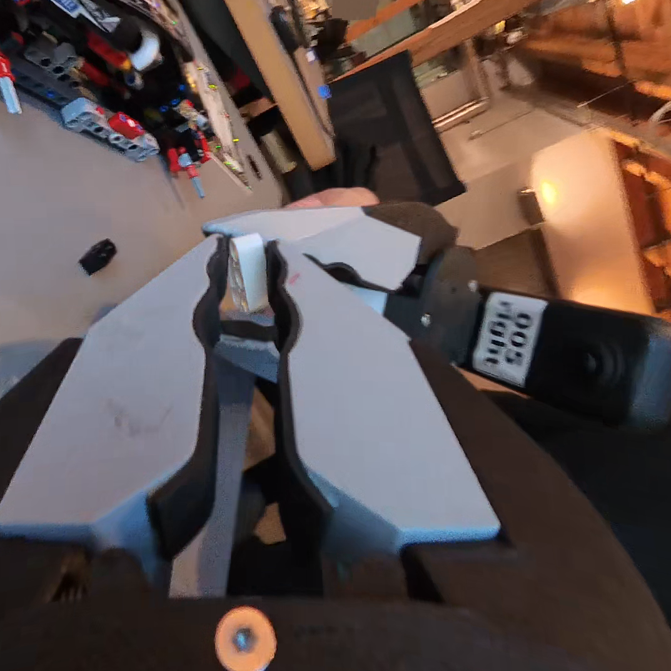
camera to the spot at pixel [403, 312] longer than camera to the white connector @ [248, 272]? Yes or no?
Yes
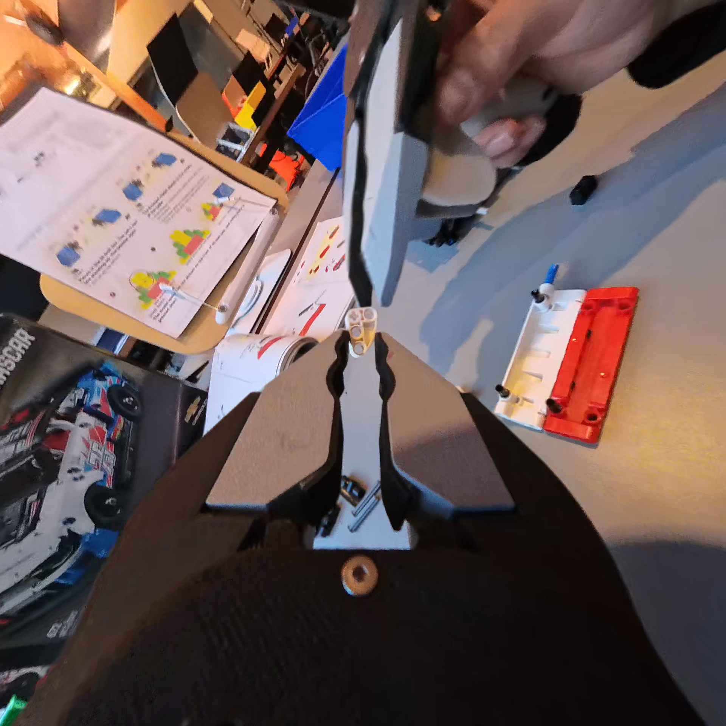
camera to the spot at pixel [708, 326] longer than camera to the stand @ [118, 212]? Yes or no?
No
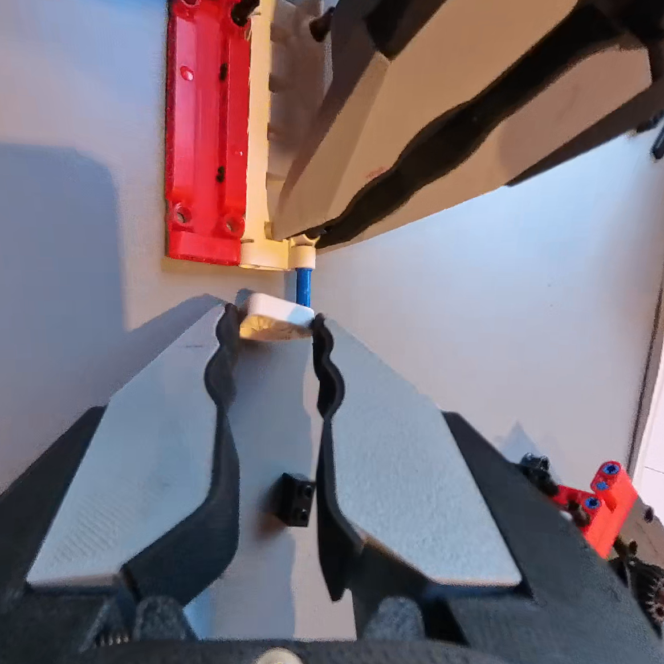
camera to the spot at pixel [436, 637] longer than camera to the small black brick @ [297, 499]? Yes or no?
No
